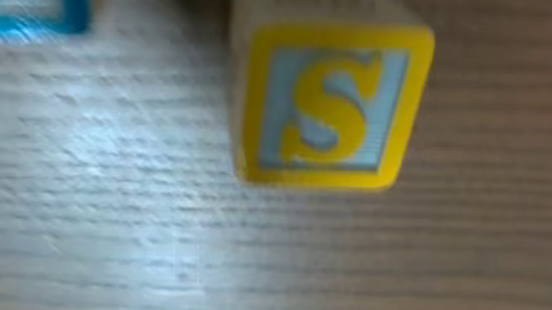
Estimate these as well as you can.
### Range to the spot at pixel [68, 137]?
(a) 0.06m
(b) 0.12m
(b)

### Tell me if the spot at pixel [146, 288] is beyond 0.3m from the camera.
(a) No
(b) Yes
(a)

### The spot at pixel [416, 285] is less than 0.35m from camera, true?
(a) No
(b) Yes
(b)

